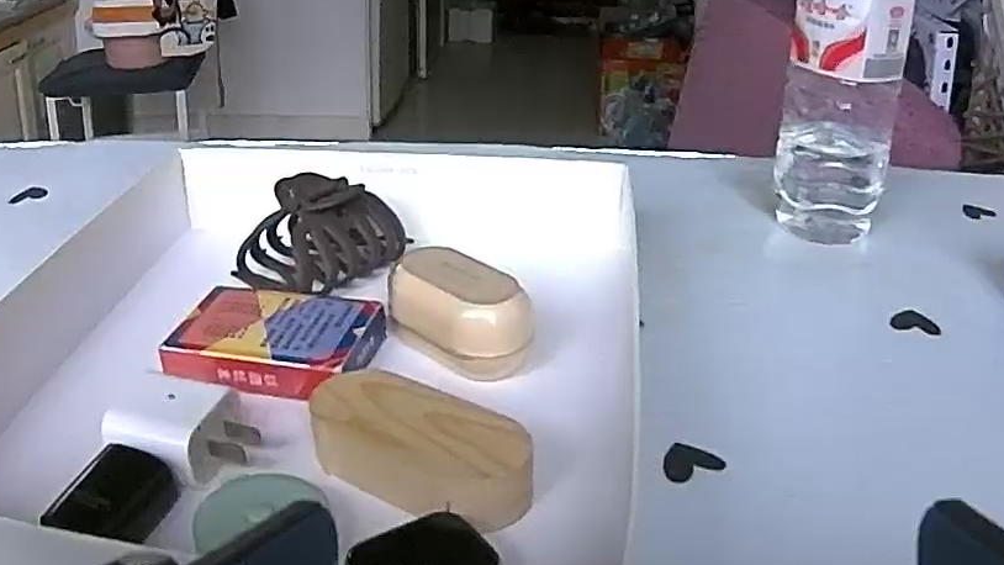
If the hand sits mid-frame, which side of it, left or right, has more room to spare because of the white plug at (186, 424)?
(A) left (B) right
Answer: B
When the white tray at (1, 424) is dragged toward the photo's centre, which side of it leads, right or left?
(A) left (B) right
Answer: B
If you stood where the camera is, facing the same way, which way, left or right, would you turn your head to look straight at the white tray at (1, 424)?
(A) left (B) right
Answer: A
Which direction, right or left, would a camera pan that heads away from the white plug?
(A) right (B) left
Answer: A
